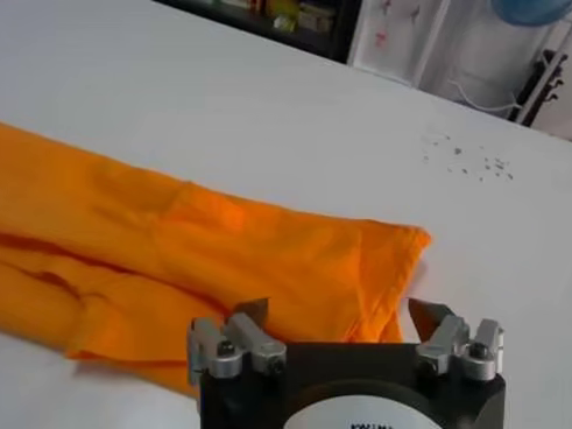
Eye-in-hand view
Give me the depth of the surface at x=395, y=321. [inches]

Roughly 11.0 inches from the viewpoint.

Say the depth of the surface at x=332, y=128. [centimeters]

The surface at x=332, y=128 sits about 46.8 centimeters away.

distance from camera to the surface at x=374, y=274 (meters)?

0.302 meters or so.

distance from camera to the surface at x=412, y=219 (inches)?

About 14.5 inches.

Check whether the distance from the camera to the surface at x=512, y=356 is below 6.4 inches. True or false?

False

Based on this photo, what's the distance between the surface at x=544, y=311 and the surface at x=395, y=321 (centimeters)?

~14.1 centimeters

